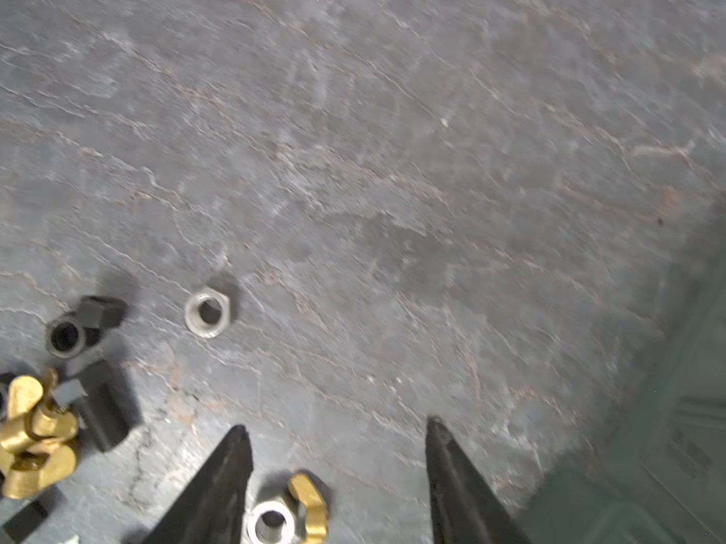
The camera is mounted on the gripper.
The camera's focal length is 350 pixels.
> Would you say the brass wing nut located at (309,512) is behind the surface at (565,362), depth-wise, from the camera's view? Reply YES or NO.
NO.
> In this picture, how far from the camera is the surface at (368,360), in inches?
7.9 inches.
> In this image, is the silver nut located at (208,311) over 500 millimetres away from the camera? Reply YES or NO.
NO.
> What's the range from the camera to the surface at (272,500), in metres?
0.183 metres.
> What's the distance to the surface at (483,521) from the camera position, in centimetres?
6.9 centimetres.
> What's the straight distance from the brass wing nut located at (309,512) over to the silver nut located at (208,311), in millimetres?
112 millimetres.
